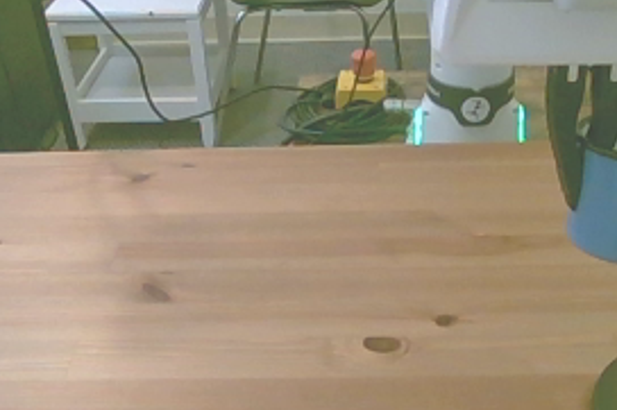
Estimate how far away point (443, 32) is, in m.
0.538
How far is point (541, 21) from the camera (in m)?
0.539
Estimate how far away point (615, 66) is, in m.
0.558
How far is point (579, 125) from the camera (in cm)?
57.2
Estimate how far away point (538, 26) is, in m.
0.540
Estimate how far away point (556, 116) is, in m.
0.574
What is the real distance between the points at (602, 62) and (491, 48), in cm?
7.3
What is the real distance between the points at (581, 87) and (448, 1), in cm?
10.5
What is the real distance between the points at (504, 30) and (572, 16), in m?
0.042
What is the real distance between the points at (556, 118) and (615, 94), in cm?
3.9
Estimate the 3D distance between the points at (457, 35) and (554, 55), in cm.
6.3
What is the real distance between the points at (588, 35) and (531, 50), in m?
0.035
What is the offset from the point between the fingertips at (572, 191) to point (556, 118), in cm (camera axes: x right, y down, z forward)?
-1.7, -4.6, -2.6
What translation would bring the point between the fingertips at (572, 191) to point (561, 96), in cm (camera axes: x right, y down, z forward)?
-1.7, -5.9, -3.7
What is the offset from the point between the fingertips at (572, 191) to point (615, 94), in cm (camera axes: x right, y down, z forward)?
1.8, -6.1, -3.6
